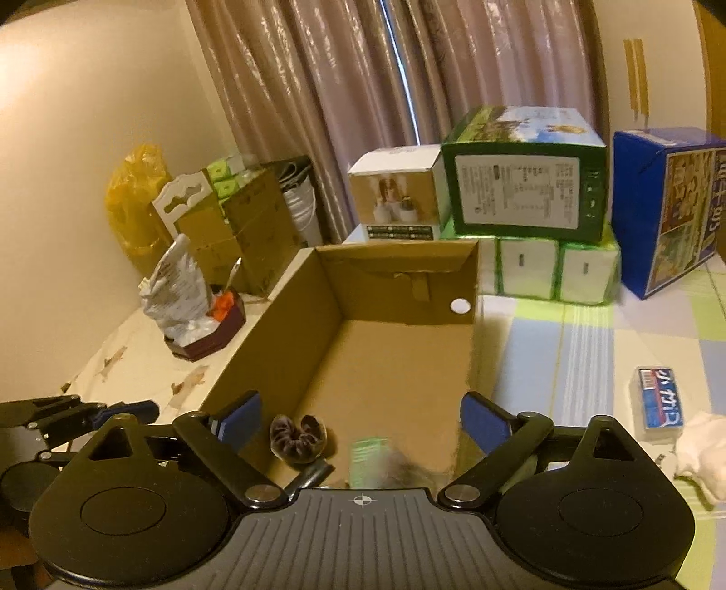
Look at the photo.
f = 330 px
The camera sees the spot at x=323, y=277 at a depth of 454 mm.
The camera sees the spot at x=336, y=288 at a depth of 467 mm.
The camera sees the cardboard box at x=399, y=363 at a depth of 419 mm.
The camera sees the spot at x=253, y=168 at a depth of 1267 mm.
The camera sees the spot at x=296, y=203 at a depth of 1454 mm.
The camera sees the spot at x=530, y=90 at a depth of 972 mm.
